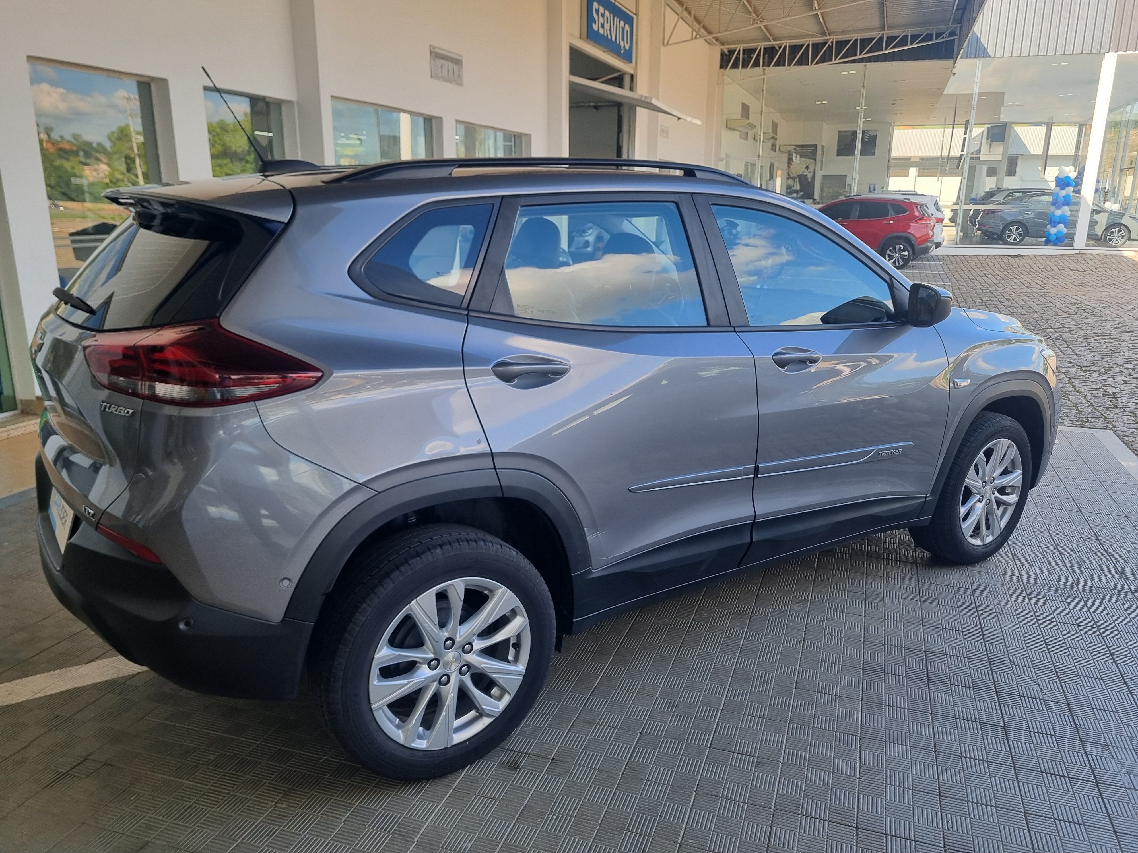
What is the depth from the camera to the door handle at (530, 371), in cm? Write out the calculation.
Edge pixels: (490, 368), (570, 368)
Actual size across the line of sight ~ 20.1 cm
Size in pixels = 570 - 490 = 80 px
Focal length ~ 850 px
Distance from the camera = focal length * actual size / size in pixels = 850 * 20.1 / 80 = 213.6 cm
